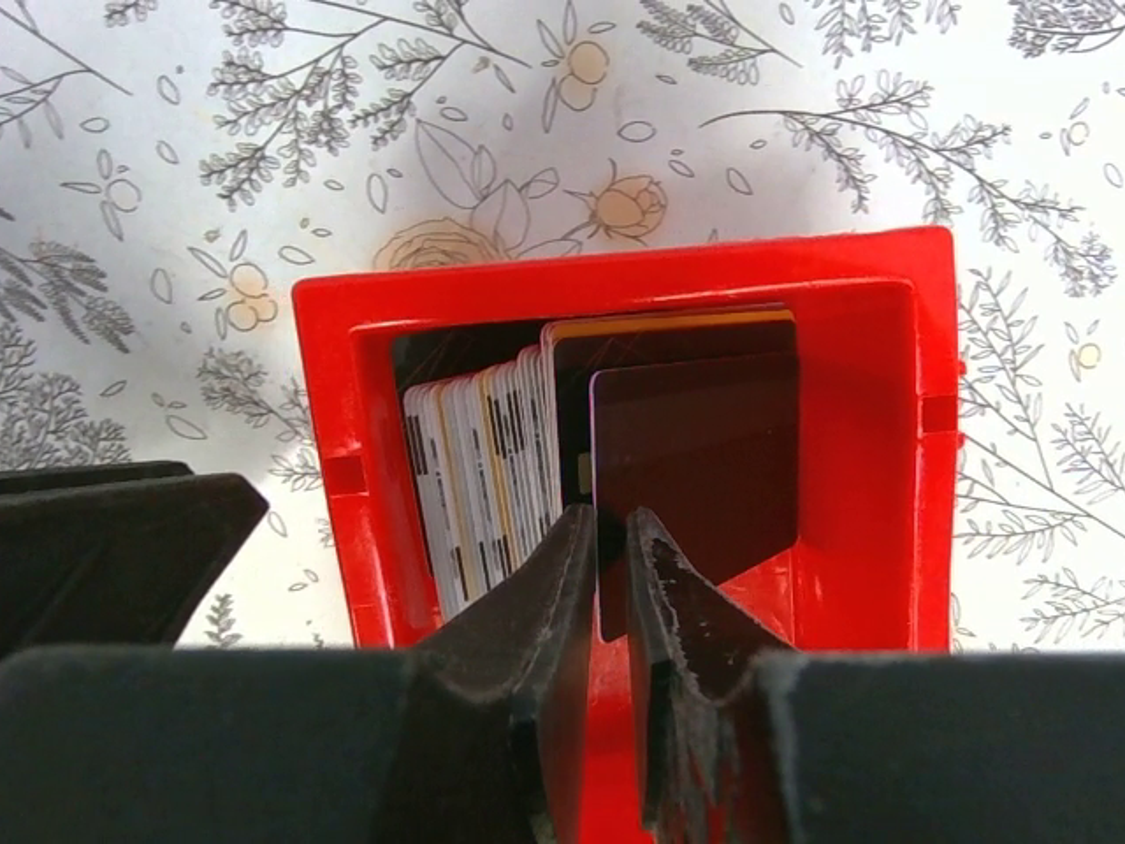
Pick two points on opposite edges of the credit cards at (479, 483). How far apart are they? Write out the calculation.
Actual size ≈ 3.0 cm
Edge pixels: (421, 494), (559, 468)
Apparent size = √((559 − 421)² + (494 − 468)²) = 140 px
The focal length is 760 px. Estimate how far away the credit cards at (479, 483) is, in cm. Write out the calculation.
Depth = focal length × actual size ÷ apparent size = 760 × 3.0 ÷ 140 = 16.3 cm
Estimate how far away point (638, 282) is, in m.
0.141
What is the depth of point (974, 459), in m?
0.230
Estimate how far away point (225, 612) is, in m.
0.220
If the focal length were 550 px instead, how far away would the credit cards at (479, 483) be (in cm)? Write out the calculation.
Depth = focal length × actual size ÷ apparent size = 550 × 3.0 ÷ 140 = 11.8 cm
